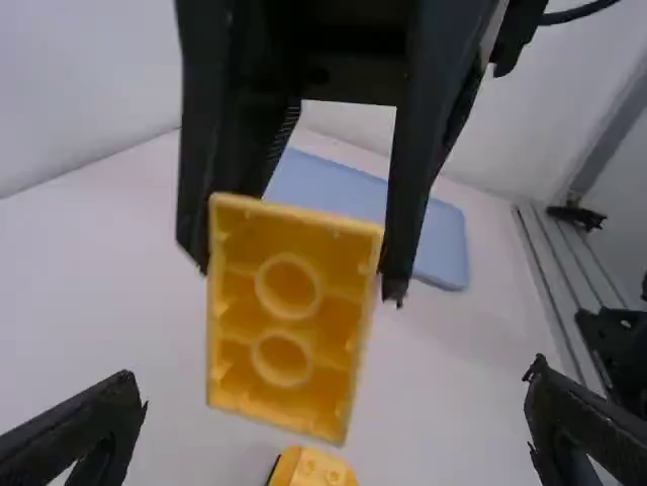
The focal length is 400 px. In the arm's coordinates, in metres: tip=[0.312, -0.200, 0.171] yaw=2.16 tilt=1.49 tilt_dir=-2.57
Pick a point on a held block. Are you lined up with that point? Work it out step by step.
Held block: at (287, 315)
Where the gripper would land if lowered straight down: (334, 390)
Offset right in the image ≈ -0.015 m
Offset up in the image ≈ -0.002 m
Image right, in the arm's axes = (cos(yaw), sin(yaw)) = (cos(2.16), sin(2.16)) = (-0.556, 0.831)
Image up, in the arm's axes = (-sin(yaw), cos(yaw)) = (-0.831, -0.556)
Move = offset right * image right + offset up * image up = -0.015 * (-0.556, 0.831) + (-0.002) * (-0.831, -0.556) = (0.010, -0.011) m
New position = tip + move = (0.312, -0.200) + (0.010, -0.011) = (0.322, -0.211) m
Distance to move = sqrt(0.010^2 + (-0.011)^2) = 0.015 m
Lined up (within 0.02 m)? 0.015 < 0.02, so yes
